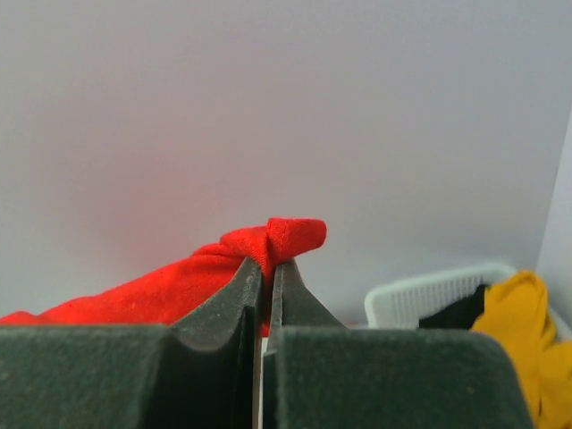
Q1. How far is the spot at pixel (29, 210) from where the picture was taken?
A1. Approximately 64.0 centimeters.

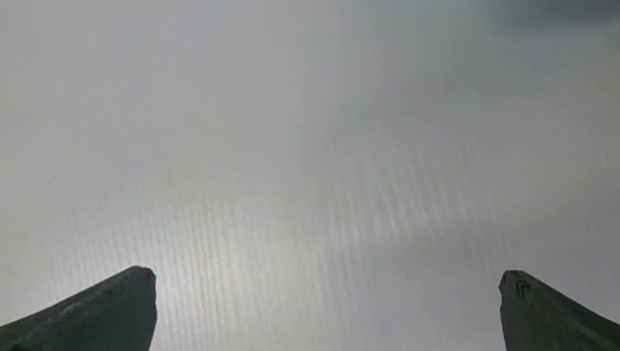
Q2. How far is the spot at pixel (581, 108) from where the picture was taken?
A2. Approximately 24.8 centimeters.

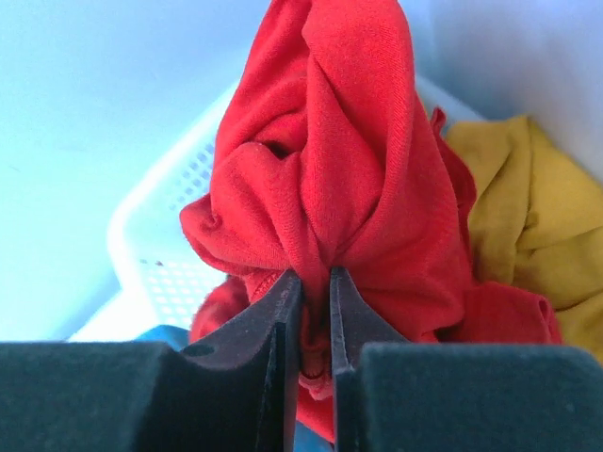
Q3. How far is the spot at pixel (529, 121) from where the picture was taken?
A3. Approximately 22.8 centimeters.

